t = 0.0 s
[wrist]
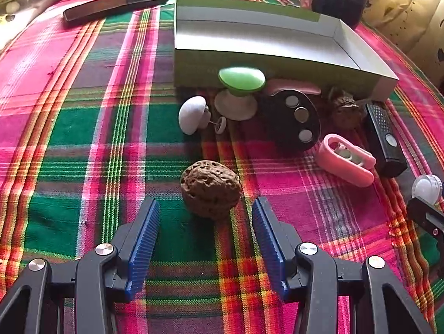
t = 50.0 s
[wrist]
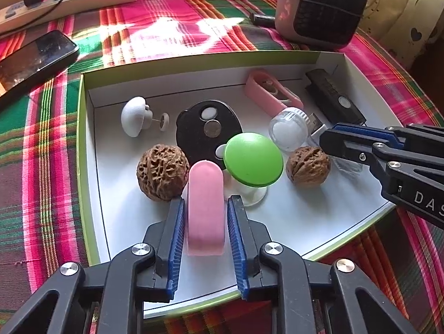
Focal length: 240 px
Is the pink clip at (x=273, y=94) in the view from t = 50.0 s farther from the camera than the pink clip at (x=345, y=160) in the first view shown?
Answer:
Yep.
